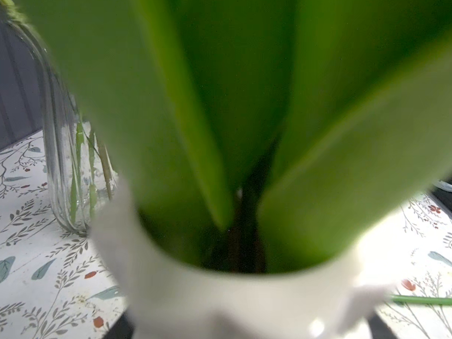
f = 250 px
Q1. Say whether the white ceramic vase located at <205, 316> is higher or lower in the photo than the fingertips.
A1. Lower.

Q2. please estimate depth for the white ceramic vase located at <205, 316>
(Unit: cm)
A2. About 4.8 cm.

